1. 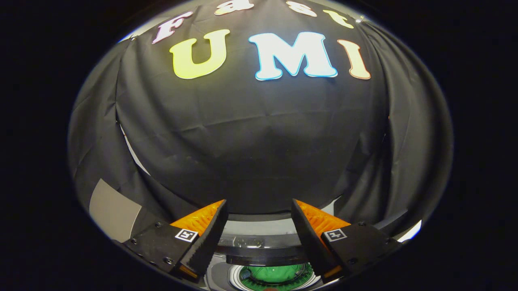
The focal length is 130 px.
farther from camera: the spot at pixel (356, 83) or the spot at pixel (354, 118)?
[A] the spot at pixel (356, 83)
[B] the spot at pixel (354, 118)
B
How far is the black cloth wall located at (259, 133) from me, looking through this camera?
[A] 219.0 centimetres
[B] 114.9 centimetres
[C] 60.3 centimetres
C
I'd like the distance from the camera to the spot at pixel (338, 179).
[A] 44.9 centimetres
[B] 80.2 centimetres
B
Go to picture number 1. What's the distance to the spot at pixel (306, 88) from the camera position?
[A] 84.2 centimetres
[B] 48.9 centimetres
B
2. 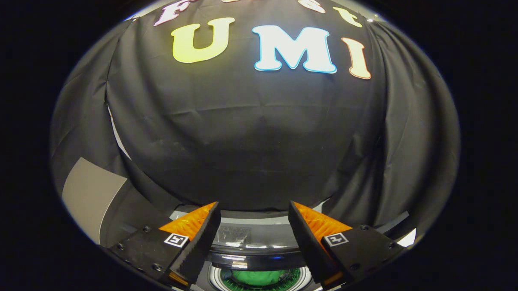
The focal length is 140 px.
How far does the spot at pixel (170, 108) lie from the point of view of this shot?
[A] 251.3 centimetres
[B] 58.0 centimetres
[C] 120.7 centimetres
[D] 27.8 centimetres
B
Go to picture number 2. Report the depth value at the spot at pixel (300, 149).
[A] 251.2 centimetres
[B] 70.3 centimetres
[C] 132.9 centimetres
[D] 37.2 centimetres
B
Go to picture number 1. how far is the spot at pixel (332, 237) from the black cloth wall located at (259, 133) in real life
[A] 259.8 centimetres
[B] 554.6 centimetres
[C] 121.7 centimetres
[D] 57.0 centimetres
D
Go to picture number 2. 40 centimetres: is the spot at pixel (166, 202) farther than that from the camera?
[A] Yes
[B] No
A
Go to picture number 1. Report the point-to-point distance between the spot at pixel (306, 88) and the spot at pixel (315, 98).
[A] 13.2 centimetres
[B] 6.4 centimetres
B
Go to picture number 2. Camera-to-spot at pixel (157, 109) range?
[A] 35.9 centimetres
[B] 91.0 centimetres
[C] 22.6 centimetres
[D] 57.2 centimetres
D
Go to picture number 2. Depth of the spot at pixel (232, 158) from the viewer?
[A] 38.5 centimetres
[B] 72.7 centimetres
B
